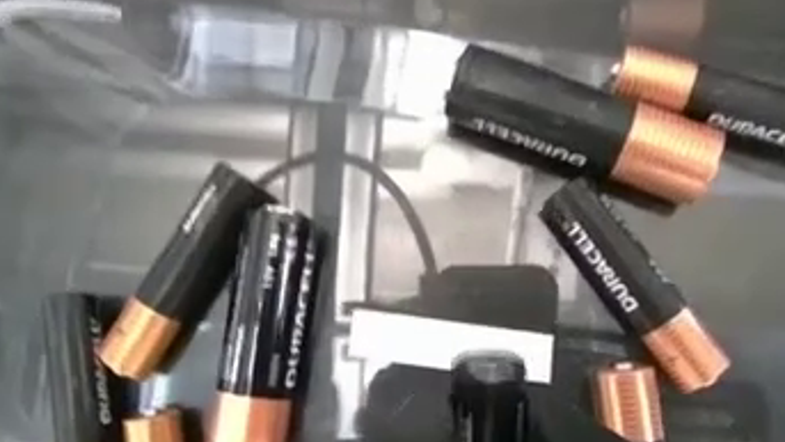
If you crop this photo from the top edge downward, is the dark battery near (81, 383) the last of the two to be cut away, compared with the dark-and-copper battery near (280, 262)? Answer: yes
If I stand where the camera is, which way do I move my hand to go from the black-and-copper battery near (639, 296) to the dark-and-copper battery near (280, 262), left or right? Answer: left
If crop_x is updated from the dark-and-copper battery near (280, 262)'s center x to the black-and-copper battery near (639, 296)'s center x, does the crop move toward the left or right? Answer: right
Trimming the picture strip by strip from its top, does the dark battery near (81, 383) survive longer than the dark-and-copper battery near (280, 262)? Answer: yes
